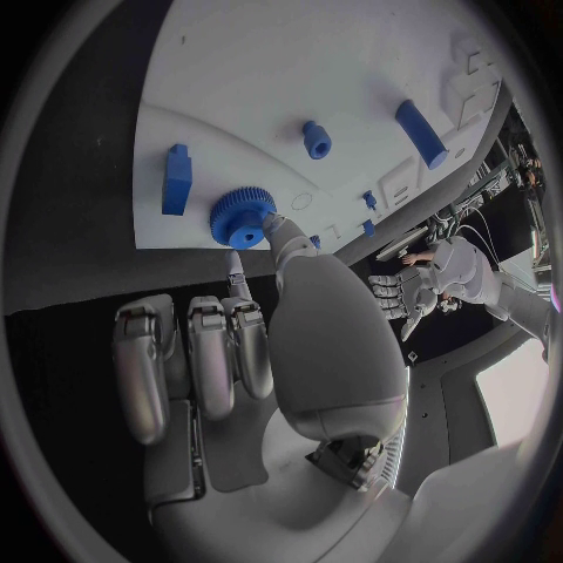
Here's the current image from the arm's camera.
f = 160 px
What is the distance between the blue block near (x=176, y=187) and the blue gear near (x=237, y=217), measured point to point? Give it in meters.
0.063 m
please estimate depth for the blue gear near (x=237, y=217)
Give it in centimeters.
12.1 cm
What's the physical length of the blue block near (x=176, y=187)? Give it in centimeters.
3.1 cm
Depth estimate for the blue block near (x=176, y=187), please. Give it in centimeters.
6.0 cm
